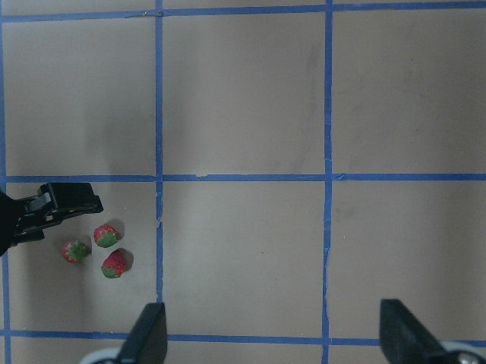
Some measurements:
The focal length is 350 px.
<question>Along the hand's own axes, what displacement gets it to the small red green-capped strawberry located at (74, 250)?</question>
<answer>0.256 m to the left; 0.073 m down; 0.331 m forward</answer>
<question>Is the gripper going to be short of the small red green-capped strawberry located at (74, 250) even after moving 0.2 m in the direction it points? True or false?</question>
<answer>True</answer>
